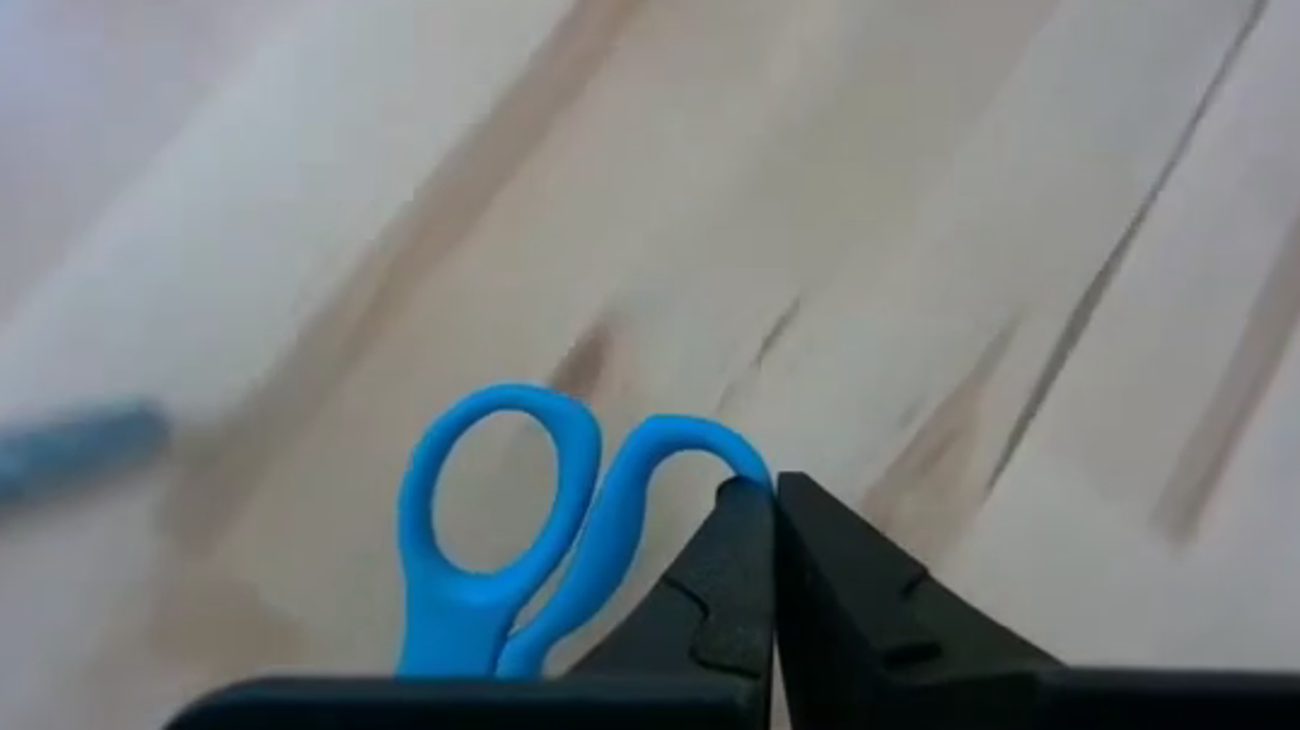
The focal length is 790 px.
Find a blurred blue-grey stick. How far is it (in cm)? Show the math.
Pixel: (32, 467)
Edges: (27, 425), (46, 495)
Size in the image = √((46 − 27)² + (495 − 425)²) = 73 px
Physical size ≈ 1.3 cm
Distance = focal length × physical size / size in the image = 790 × 1.3 / 73 = 14.1 cm
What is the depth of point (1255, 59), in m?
0.195
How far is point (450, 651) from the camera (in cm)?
12.8
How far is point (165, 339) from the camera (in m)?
0.147
